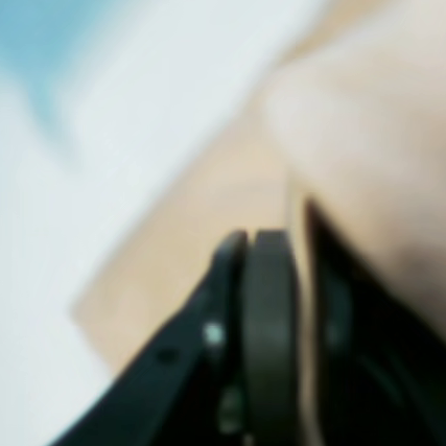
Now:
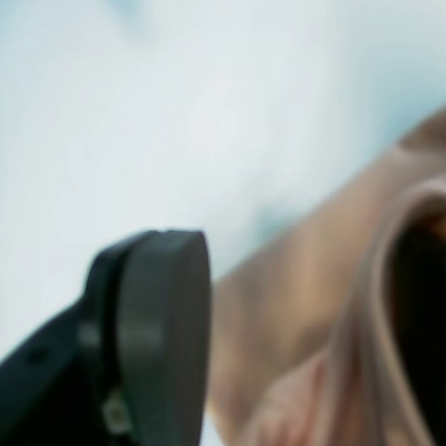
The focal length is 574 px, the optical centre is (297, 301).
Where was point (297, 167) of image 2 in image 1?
[141, 173]
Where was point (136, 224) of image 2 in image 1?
[33, 259]
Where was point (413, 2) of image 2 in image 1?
[199, 21]
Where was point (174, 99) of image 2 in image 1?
[48, 150]
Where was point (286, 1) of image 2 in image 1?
[114, 49]
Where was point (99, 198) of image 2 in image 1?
[4, 248]
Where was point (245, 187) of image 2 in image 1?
[107, 201]
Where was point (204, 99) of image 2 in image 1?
[68, 143]
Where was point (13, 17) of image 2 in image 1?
out of view
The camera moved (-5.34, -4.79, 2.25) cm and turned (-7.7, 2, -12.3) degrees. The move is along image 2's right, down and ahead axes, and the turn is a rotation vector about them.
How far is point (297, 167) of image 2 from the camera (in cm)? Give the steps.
Match in image 1: (141, 173)
Lens distortion: small
Corrected for the turn = (141, 173) rotated by (7.7, -2, 12.3) degrees = (153, 53)
Disparity in x = 153 − 297 = -144 px
Pixels from centre = 153 − 297 = -144 px
Depth = (focal length × move right − pixels from centre × move ahead) / disparity = (574 × (-5.34) − (-144) × 2.25) / (-144) = (-3065.16 − (-324)) / (-144) = -2741.16 / (-144) = 19.0 cm
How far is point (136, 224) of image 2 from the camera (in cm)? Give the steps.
Match in image 1: (33, 259)
Lens distortion: small
Corrected for the turn = (33, 259) rotated by (7.7, -2, 12.3) degrees = (25, 119)
Disparity in x = 25 − 136 = -111 px
Pixels from centre = 25 − 297 = -272 px
Depth = (focal length × move right − pixels from centre × move ahead) / disparity = (574 × (-5.34) − (-272) × 2.25) / (-111) = (-3065.16 − (-612)) / (-111) = -2453.16 / (-111) = 22.1 cm
